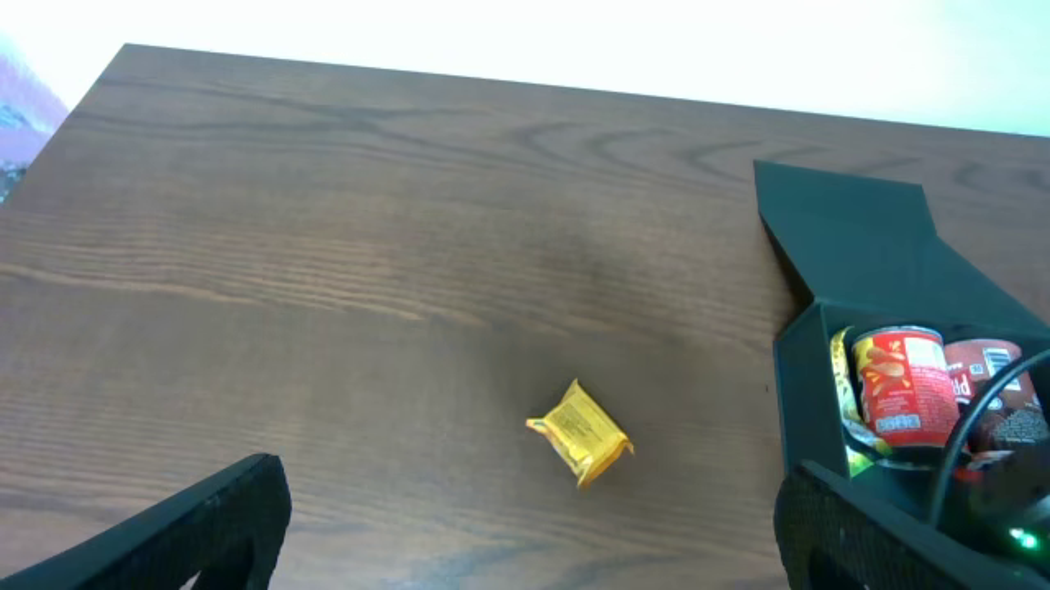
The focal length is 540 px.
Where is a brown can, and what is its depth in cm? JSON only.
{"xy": [1011, 425], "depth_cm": 40.4}
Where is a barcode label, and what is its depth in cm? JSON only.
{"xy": [903, 423], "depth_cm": 40.7}
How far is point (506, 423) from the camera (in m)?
0.45
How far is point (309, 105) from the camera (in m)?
0.63
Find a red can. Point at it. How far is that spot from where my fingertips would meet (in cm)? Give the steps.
Where the fingertips would meet: pixel (523, 483), depth ≈ 9.5 cm
Red can: pixel (898, 353), depth ≈ 43.3 cm
Forward = object depth - fingertip depth = 43.3 - 9.5 = 33.8 cm
Right of the fingertips ≈ 30.4 cm
Down from the fingertips ≈ 1.4 cm
Straight-line distance = √(forward² + right² + down²) = √(33.8² + 30.4² + 1.4²) = 45.5 cm
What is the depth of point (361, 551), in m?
0.40
